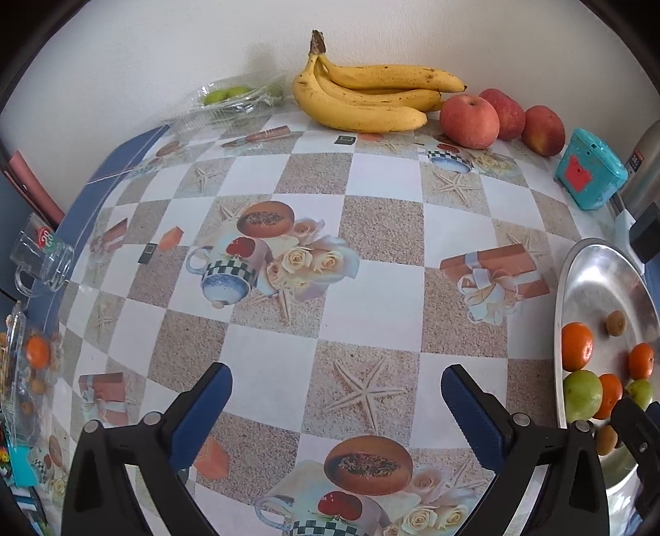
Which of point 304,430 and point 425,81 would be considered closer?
point 304,430

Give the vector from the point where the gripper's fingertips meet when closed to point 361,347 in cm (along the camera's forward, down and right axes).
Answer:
(2.5, 0.1, 1.7)

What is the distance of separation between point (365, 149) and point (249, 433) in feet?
0.879

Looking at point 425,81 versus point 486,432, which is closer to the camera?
point 486,432

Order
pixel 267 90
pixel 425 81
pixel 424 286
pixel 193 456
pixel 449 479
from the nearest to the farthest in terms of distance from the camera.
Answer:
pixel 193 456 < pixel 449 479 < pixel 424 286 < pixel 425 81 < pixel 267 90

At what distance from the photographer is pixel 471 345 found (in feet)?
0.484

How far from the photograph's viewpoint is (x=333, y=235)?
0.626 ft

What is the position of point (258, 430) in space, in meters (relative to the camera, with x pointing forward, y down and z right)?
(0.137, 0.088, -0.048)

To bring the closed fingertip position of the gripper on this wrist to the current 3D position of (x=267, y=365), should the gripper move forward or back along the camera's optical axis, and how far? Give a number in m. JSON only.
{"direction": "forward", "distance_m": 0.024}

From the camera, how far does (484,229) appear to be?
0.182 m

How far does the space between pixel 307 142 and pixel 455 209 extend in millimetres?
173

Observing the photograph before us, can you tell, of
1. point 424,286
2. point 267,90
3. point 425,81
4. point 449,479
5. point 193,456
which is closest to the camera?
point 193,456

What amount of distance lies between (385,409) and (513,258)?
155mm

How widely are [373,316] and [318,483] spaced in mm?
114

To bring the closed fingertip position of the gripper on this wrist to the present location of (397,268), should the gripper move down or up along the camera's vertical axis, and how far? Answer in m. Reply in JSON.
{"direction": "up", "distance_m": 0.050}

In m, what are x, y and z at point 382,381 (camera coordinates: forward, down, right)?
(0.145, 0.055, 0.029)

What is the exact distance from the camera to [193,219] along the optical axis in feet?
0.710

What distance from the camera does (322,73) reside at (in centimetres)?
24.3

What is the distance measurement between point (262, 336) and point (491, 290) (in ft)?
0.545

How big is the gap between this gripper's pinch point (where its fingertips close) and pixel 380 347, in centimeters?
3.7

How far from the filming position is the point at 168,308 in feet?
0.586

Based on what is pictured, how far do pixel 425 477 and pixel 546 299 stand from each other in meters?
0.162

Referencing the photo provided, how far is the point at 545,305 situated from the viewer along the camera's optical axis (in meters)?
0.151

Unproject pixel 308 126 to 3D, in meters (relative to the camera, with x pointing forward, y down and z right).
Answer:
(0.268, -0.204, -0.032)

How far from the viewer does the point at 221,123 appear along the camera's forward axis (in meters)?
0.312

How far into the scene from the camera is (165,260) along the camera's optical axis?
19.9 centimetres

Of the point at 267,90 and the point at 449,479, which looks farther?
the point at 267,90
